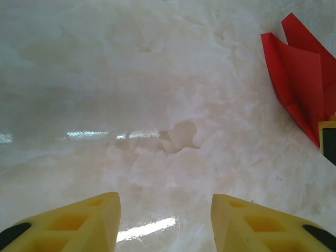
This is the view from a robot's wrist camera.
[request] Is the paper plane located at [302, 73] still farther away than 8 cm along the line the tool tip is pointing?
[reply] yes
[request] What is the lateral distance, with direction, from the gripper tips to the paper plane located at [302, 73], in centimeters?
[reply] 15.4 cm right
